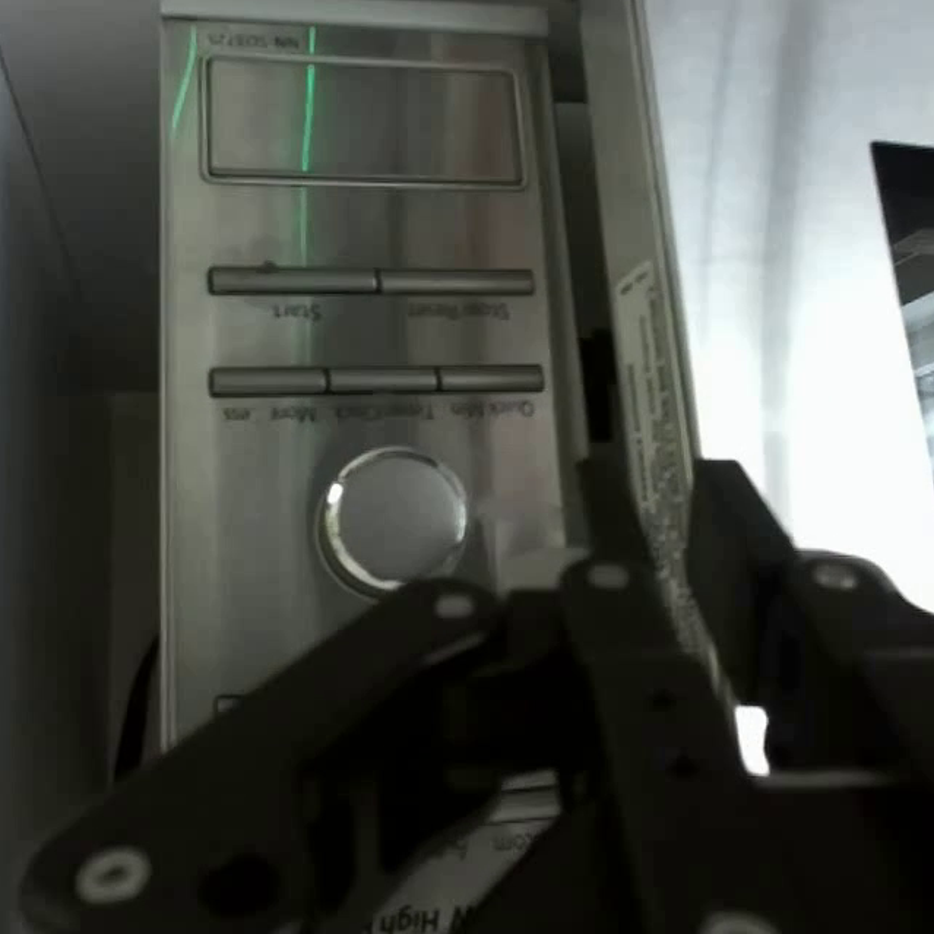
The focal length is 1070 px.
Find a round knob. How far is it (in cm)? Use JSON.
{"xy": [396, 516], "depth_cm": 20.2}
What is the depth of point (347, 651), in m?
0.110
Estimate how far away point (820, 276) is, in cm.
20.7
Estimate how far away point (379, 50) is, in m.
0.239
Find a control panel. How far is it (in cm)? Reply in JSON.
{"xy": [382, 218], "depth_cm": 22.9}
